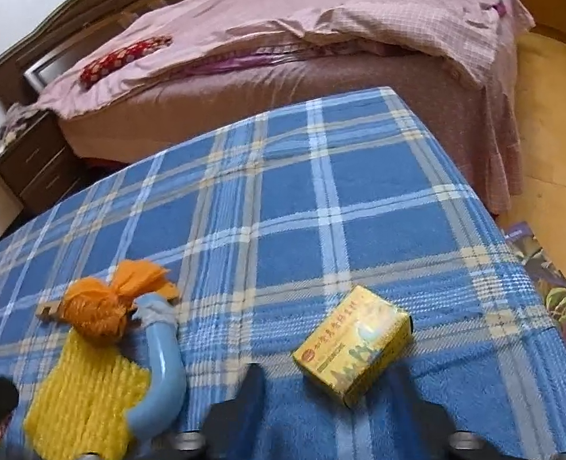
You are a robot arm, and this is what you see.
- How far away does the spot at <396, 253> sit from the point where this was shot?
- Somewhere near 6.5 inches.
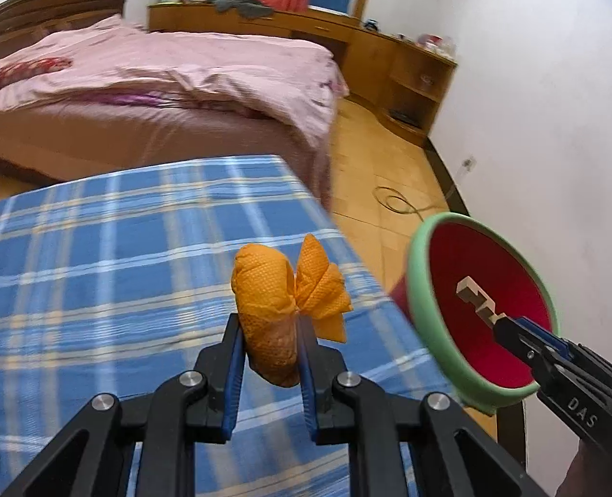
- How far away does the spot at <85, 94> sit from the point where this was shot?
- Somewhere near 26.8 inches.
